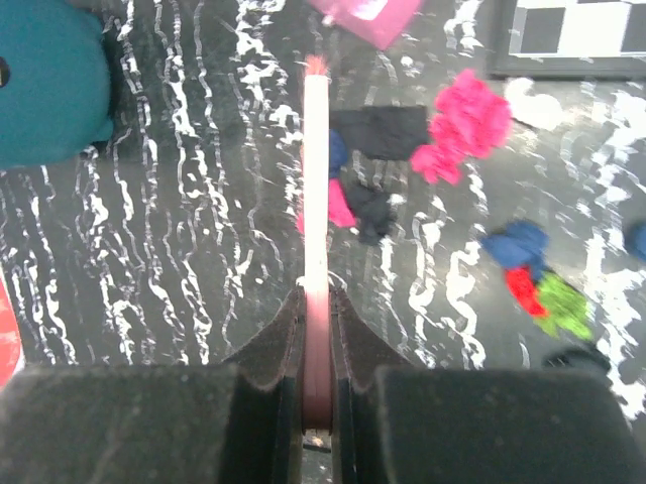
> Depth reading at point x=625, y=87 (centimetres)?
32.1 cm
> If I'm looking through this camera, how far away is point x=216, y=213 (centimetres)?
47.9 cm
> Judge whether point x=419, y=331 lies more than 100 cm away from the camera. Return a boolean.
false
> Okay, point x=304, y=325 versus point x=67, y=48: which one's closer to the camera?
point x=304, y=325
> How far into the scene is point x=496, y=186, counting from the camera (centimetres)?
37.0 cm
